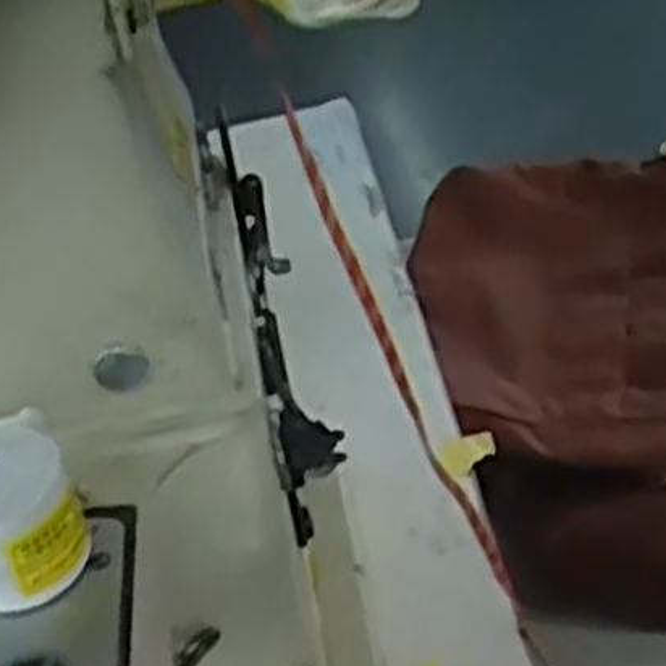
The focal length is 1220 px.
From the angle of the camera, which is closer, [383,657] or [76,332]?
[76,332]

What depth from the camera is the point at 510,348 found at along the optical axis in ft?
2.57

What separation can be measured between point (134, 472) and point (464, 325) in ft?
1.53

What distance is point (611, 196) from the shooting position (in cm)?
85.9

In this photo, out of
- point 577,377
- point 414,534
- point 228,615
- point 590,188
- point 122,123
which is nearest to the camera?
point 122,123

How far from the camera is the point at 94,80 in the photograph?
0.911 feet

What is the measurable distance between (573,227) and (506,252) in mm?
47

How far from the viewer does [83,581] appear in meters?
0.30

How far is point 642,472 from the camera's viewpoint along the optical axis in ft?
2.21

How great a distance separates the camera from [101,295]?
0.31 metres

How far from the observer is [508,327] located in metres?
0.79

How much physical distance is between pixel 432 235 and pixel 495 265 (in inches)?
1.93

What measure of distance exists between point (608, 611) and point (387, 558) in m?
0.25

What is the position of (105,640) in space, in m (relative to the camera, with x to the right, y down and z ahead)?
(-0.054, 0.073, 0.283)

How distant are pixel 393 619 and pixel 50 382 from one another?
7.86 inches

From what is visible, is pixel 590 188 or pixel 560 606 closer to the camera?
pixel 560 606

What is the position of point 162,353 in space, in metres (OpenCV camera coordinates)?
(-0.046, 0.005, 0.328)

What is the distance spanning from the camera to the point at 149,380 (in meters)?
0.33

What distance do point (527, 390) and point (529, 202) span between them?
177 mm

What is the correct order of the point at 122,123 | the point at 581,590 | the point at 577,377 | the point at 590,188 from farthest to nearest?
the point at 590,188 > the point at 577,377 > the point at 581,590 > the point at 122,123

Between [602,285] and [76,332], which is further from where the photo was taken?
[602,285]

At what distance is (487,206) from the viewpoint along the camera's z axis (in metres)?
0.85

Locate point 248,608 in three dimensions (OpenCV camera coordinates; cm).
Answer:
(-2.5, 8.2, 35.9)
